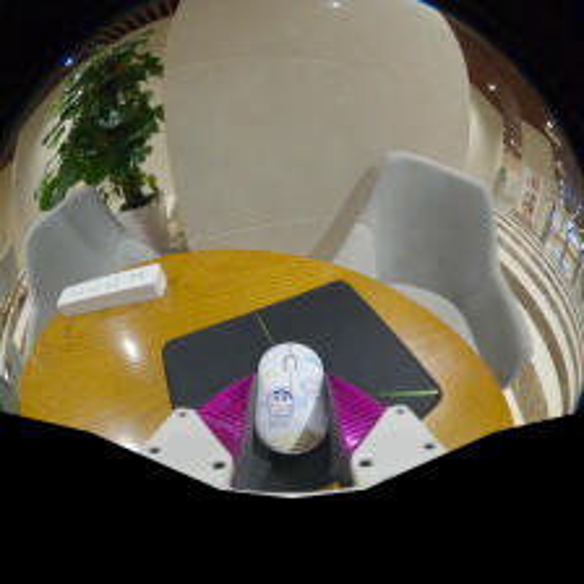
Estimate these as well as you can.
- the spot at pixel 361,321 depth estimate: 10.0 inches
- Euclidean distance the spot at pixel 207,301 to the spot at pixel 207,332: 2.0 inches
- camera range to the spot at pixel 152,418: 6.5 inches
- the spot at pixel 293,165 vs the spot at pixel 243,238 farther: the spot at pixel 243,238
- the spot at pixel 207,301 camera distance: 10.9 inches
- direct distance the spot at pixel 361,321–the spot at pixel 243,238: 25.2 inches
- the spot at pixel 207,332 depth: 9.5 inches
